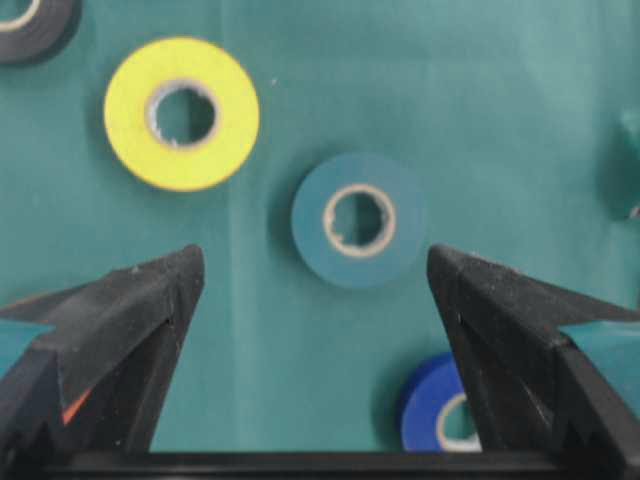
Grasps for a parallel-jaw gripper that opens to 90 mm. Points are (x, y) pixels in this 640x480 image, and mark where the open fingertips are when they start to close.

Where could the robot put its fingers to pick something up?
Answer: [[343, 300], [368, 136]]

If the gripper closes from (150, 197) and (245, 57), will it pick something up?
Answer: Yes

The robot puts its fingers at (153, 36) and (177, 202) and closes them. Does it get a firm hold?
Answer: Yes

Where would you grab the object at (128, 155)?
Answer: [[111, 164], [257, 73]]

